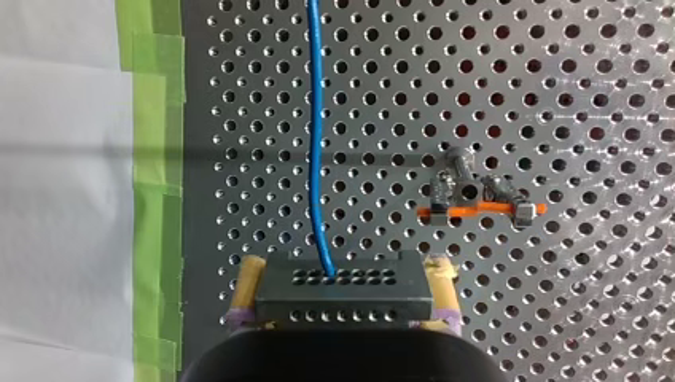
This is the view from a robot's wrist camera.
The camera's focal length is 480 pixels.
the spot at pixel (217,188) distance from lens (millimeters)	353
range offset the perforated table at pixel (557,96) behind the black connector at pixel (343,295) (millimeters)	186
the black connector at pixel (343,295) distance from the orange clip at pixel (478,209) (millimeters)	70
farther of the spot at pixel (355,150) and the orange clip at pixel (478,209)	spot at pixel (355,150)
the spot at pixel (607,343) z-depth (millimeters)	320
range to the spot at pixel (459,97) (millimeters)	311
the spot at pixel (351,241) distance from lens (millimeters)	340
